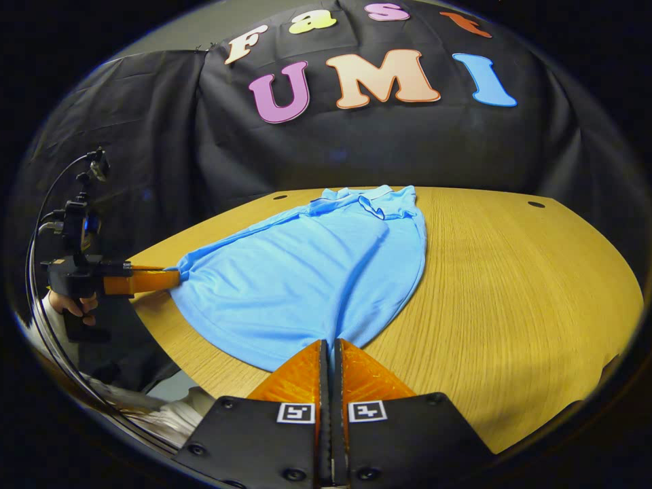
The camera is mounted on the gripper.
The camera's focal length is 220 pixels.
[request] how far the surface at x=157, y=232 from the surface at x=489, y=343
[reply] My estimate is 1134 millimeters.
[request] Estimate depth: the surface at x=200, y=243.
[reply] Roughly 421 millimeters.
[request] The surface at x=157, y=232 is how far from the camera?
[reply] I'd estimate 778 millimeters.
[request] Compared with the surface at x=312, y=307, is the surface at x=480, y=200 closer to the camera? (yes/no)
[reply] no
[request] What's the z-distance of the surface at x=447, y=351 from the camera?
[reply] It's roughly 126 millimeters from the lens.
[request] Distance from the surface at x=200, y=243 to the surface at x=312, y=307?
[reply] Roughly 350 millimeters.
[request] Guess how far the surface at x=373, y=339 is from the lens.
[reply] 156 millimeters or so.
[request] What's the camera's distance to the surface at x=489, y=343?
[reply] 118 millimeters.
